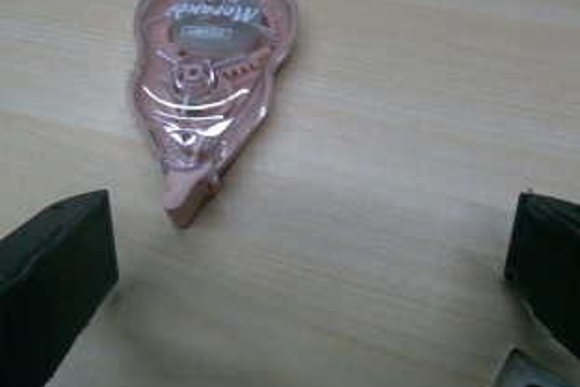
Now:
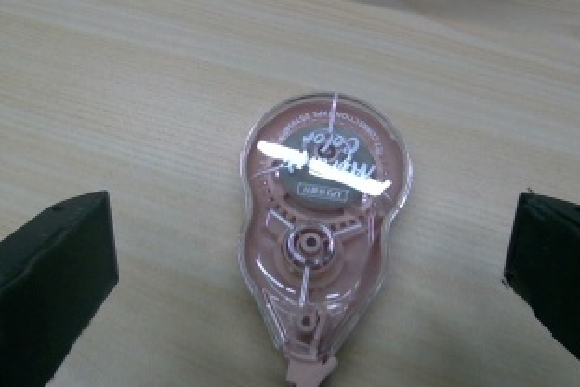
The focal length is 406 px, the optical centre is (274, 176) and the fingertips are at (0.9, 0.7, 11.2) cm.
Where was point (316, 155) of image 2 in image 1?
[203, 4]
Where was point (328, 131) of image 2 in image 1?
out of view
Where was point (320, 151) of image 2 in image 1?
[207, 0]
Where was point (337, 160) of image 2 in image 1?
[222, 7]
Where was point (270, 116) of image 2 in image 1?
out of view
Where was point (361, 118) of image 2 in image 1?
out of view
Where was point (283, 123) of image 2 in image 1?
out of view
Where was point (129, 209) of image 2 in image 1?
[30, 78]
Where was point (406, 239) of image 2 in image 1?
[295, 84]
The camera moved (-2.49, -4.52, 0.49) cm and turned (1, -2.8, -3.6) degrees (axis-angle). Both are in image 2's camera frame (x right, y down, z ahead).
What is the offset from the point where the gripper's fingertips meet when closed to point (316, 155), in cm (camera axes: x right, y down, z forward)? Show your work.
Match in image 1: (203, 4)
Lens distortion: small
With the camera's turn undone = (203, 4) rotated by (-1, 2.8, 3.6) degrees = (234, 10)
Disparity in y = 10 − 155 = -145 px
Pixels from centre = 10 − 176 = -166 px
Depth = (focal length × move down − pixels from centre × move ahead) / disparity = (406 × (-4.52) − (-166) × 0.49) / (-145) = (-1835.12 − (-81.34)) / (-145) = -1753.78 / (-145) = 12.1 cm
Right of the camera = (x − centre x) × depth / focal length = (316 − 274) × 12.1 / 406 = 1.3 cm
Down from the camera = (y − centre y) × depth / focal length = (155 − 176) × 12.1 / 406 = -0.6 cm
Offset = (right, down, depth) − fingertips = (1.3, -0.6, 12.1) − (0.9, 0.7, 11.2) = (0.4, -1.3, 0.9) cm
If I closed now, would that point be between the fingertips? maybe
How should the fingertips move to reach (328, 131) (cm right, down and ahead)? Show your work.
Match in image 1: out of view, so can't triangulate
Depth by eye ≈ 12.4 cm
Right of the camera = (x − centre x) × depth / focal length = (328 − 274) × 12.4 / 406 = 1.6 cm
Down from the camera = (y − centre y) × depth / focal length = (131 − 176) × 12.4 / 406 = -1.4 cm
Offset = (right, down, depth) − fingertips = (1.6, -1.4, 12.4) − (0.9, 0.7, 11.2) = (0.7, -2.1, 1.2) cm
If I closed now, would that point be between the fingertips? no
